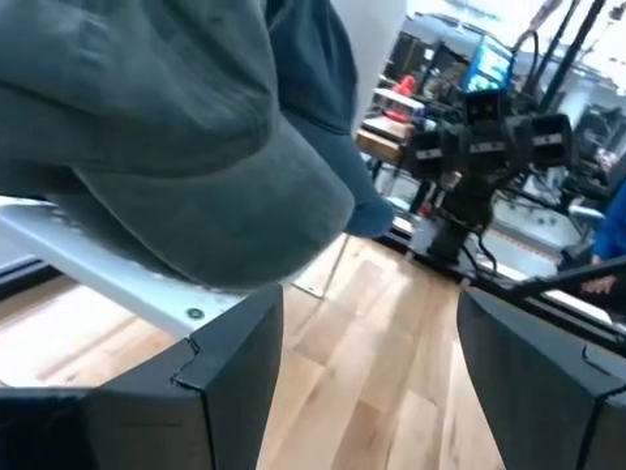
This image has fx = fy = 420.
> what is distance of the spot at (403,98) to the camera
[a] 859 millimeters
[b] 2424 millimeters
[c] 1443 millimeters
b
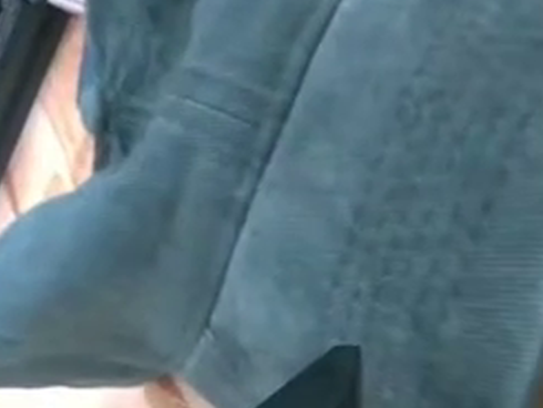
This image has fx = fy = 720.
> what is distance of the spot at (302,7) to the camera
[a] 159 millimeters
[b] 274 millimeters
a
